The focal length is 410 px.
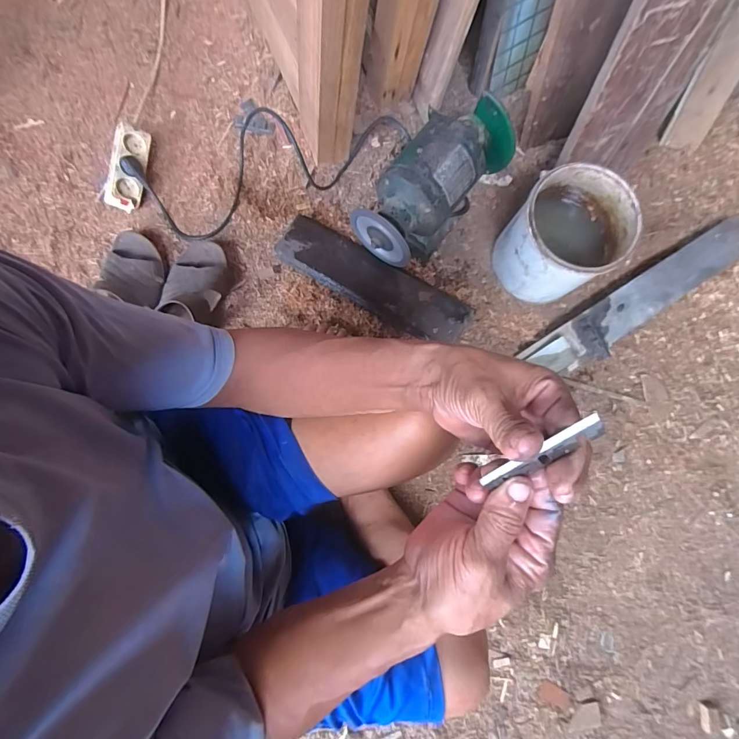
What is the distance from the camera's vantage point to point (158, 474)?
1.133ft

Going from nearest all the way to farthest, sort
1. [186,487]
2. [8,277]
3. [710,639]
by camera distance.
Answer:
[8,277] < [186,487] < [710,639]

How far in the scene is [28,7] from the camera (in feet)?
3.157

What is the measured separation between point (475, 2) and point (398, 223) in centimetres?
36.9

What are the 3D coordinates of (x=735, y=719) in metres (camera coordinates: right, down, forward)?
(0.599, 0.574, 0.678)

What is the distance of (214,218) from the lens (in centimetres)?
83.3

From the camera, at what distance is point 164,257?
0.834m

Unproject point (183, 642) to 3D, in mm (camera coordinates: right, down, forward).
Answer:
(-125, 183, 278)

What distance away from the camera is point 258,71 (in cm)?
88.5

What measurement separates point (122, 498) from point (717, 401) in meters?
0.971

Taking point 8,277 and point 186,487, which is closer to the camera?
point 8,277

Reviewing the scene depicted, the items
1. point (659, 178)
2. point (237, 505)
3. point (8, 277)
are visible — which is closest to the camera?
point (8, 277)

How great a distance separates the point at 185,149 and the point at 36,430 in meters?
0.831

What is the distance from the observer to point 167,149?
0.873 metres

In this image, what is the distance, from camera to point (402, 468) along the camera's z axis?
0.399 m

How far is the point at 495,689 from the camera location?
0.672 meters

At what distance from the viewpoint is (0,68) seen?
909 millimetres

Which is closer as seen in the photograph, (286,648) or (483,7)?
(286,648)

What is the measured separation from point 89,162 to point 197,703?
989 millimetres

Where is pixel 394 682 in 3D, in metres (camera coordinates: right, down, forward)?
(0.030, 0.377, 0.499)

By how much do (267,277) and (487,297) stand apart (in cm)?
42.8

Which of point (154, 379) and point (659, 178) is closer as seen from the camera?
point (154, 379)

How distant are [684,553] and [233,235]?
102.4 cm
